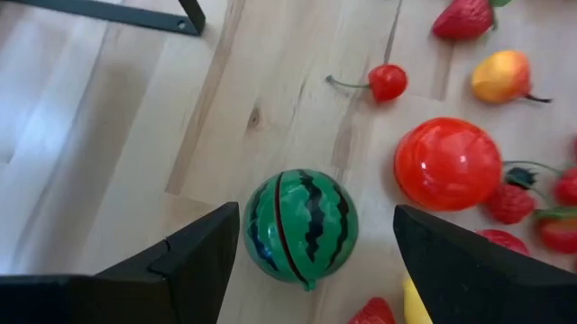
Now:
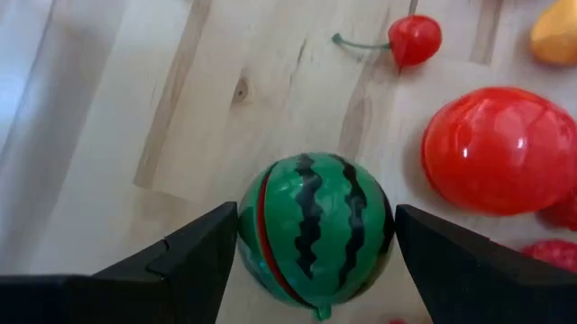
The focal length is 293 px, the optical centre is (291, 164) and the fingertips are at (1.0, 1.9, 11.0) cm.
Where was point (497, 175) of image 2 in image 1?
[446, 181]
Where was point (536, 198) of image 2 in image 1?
[473, 197]
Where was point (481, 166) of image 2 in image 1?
[435, 174]
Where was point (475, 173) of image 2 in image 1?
[431, 179]
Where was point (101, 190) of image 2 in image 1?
[138, 197]
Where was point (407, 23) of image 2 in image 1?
[382, 70]
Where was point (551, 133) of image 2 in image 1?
[481, 153]
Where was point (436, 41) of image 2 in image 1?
[403, 84]
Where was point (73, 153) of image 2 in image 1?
[115, 168]
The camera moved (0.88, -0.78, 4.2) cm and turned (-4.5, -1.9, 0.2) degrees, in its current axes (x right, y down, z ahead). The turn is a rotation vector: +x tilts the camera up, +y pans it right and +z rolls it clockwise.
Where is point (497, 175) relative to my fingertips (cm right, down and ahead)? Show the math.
Match in image 1: (446, 181)
Lens distortion: small
Without the rotation = (446, 181) rotated by (4.5, 1.9, -0.2) degrees = (458, 157)
Shift in x = 458 - 497 = -39 px
Pixels from centre = 458 - 291 = 167 px
Depth = (focal length × move right - pixels from centre × move ahead) / shift = (293 × 0.88 - 167 × 4.2) / (-39) = (257.84 - 701.4) / (-39) = -443.56 / (-39) = 11.4 cm
Right of the camera = (x - centre x) × depth / focal length = (497 - 291) × 11.4 / 293 = 8.0 cm
Down from the camera = (y - centre y) × depth / focal length = (175 - 164) × 11.4 / 293 = 0.4 cm
From the fingertips = (right, down, depth) - fingertips = (8.0, 0.4, 11.4) - (1.0, 1.9, 11.0) = (7.0, -1.5, 0.4) cm
Between the fingers? no
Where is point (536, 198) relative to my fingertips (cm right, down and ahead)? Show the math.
Match in image 1: (473, 197)
Lens distortion: small
Without the rotation = (473, 197) rotated by (4.5, 1.9, -0.2) degrees = (486, 174)
Shift in x = 486 - 536 = -50 px
Pixels from centre = 486 - 291 = 195 px
Depth = (focal length × move right - pixels from centre × move ahead) / shift = (293 × 0.88 - 195 × 4.2) / (-50) = (257.84 - 819) / (-50) = -561.16 / (-50) = 11.2 cm
Right of the camera = (x - centre x) × depth / focal length = (536 - 291) × 11.2 / 293 = 9.4 cm
Down from the camera = (y - centre y) × depth / focal length = (198 - 164) × 11.2 / 293 = 1.3 cm
From the fingertips = (right, down, depth) - fingertips = (9.4, 1.3, 11.2) - (1.0, 1.9, 11.0) = (8.4, -0.6, 0.2) cm
Between the fingers? no
